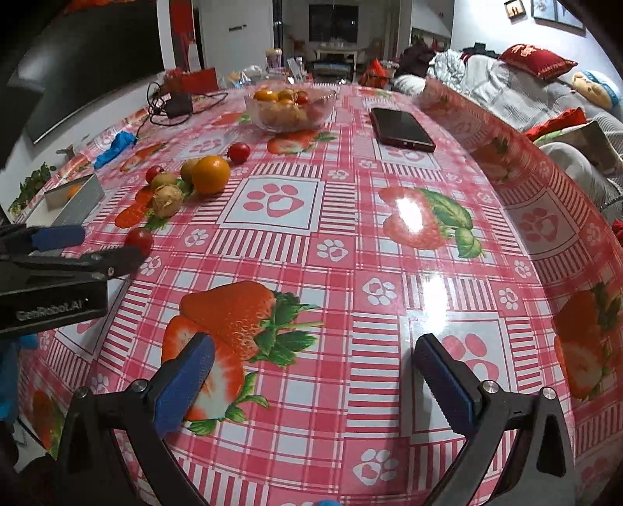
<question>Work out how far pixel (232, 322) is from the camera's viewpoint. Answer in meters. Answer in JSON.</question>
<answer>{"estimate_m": 0.118}</answer>
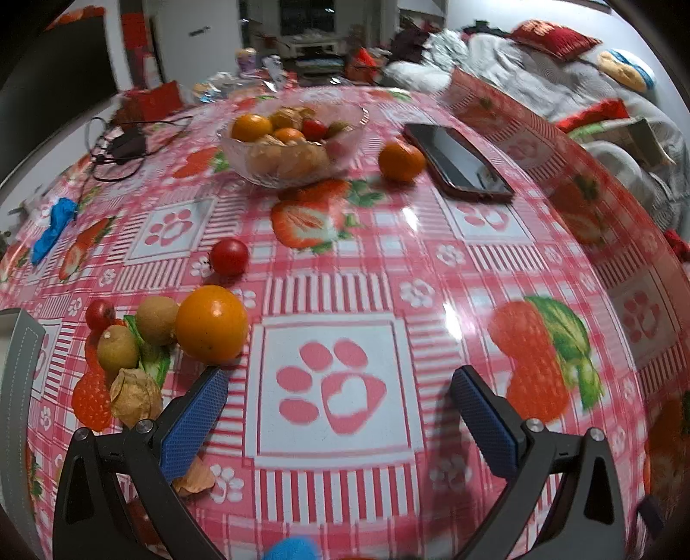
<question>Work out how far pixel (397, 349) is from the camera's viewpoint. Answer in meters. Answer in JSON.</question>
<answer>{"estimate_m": 0.123}</answer>
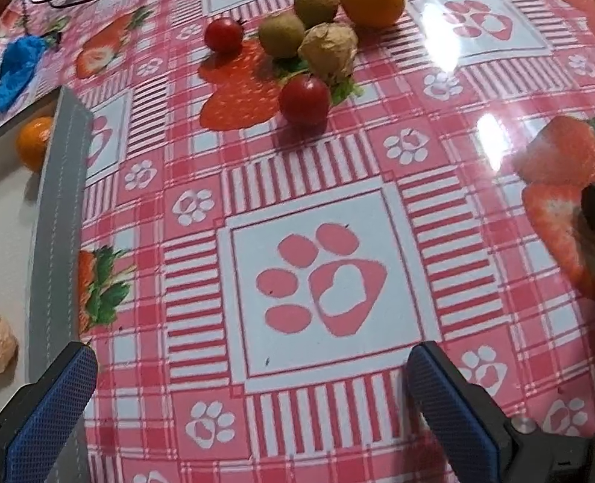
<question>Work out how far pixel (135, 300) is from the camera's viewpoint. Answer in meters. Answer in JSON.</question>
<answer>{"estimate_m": 0.148}</answer>
